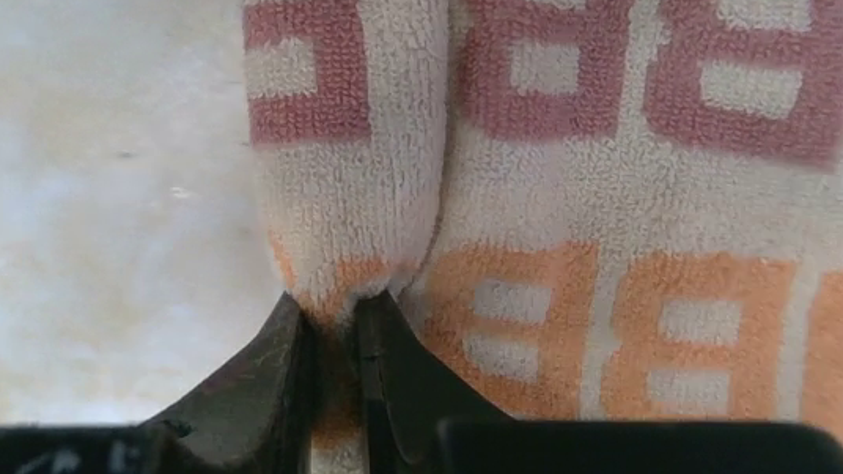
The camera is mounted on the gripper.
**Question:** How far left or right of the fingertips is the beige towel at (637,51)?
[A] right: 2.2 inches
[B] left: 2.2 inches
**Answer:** [A] right: 2.2 inches

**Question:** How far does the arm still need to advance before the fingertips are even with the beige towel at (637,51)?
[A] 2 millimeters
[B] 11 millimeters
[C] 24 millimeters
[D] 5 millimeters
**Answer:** [C] 24 millimeters

